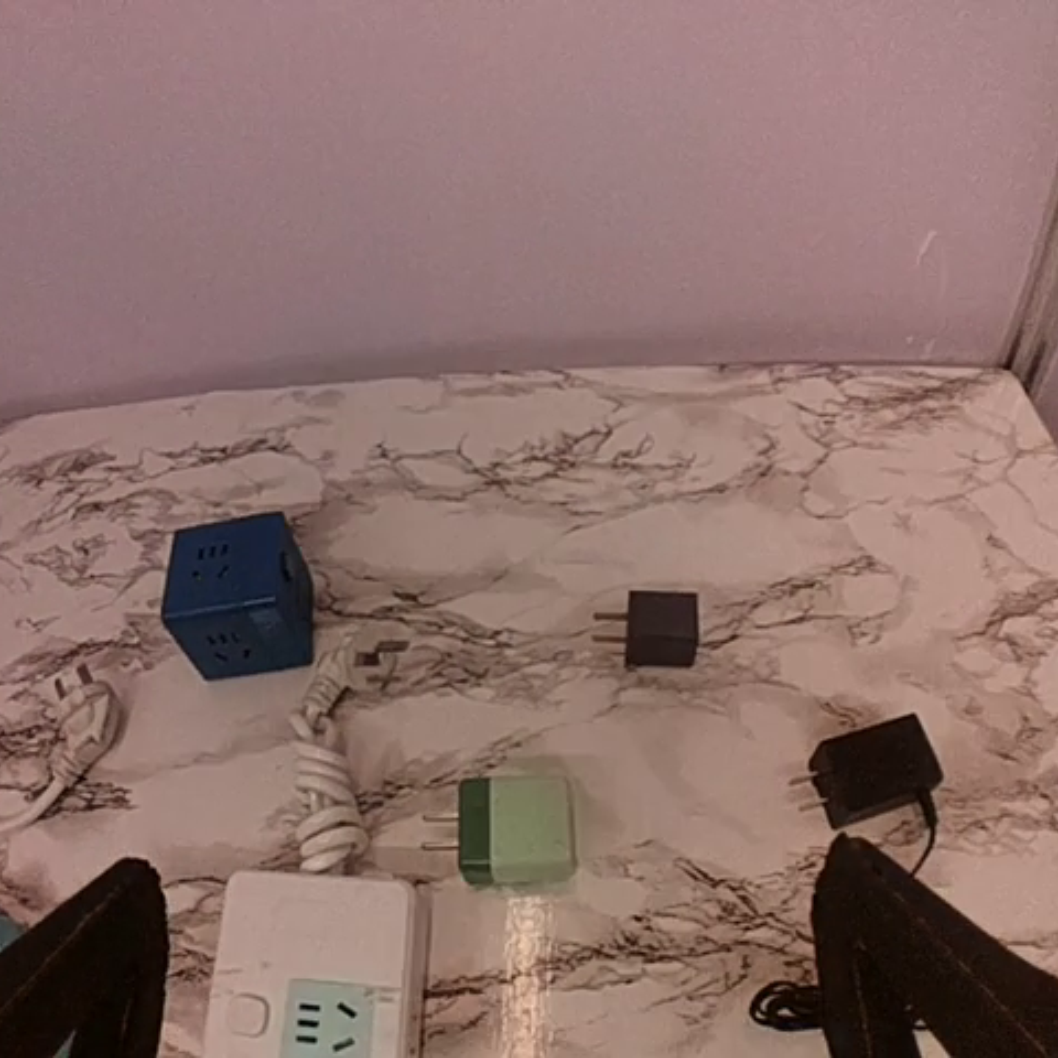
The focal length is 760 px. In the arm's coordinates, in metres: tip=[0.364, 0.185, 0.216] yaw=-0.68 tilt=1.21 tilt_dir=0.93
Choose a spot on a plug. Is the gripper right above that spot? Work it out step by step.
Plug: at (660, 638)
Where the gripper would land: (543, 1032)
Error right in the image ≈ 0.062 m
Error up in the image ≈ 0.166 m
Image right, in the arm's axes = (cos(yaw), sin(yaw)) = (cos(-0.68), sin(-0.68)) = (0.778, -0.629)
Image up, in the arm's axes = (-sin(yaw), cos(yaw)) = (0.629, 0.778)
Move = error right × image right + error up × image up = 0.062 × (0.778, -0.629) + 0.166 × (0.629, 0.778) = (0.153, 0.090) m
Goal = tip + move = (0.364, 0.185) + (0.153, 0.090) = (0.517, 0.275) m
Length of the move = √(0.153² + 0.090²) = 0.178 m
Lined up (within 0.02 m)? 0.178 ≥ 0.02, so no
